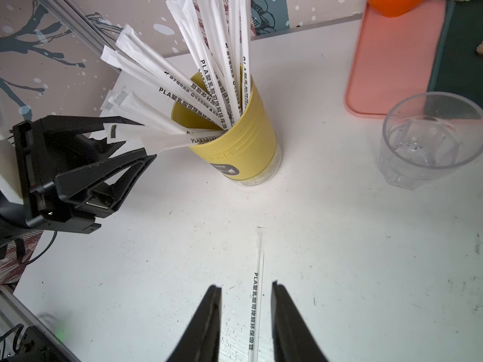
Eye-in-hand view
[INFO] the pink tray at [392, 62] left/right of gripper: Right.
[INFO] end effector approach distance the pink tray: 31.9 cm.
